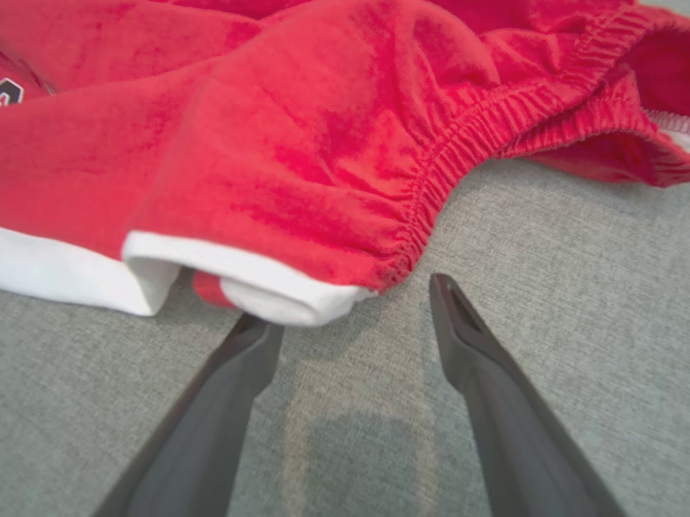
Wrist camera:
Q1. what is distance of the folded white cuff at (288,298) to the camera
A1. 8.6 cm

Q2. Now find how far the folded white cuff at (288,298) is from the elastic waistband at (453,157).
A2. 7.3 cm

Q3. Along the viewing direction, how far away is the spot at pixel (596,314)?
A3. 12.1 cm

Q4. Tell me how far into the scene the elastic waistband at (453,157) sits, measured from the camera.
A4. 11.7 cm

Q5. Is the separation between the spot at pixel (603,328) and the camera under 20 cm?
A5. Yes

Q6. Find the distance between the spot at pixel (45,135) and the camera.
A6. 12.1 cm

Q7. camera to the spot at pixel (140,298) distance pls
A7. 11.4 cm

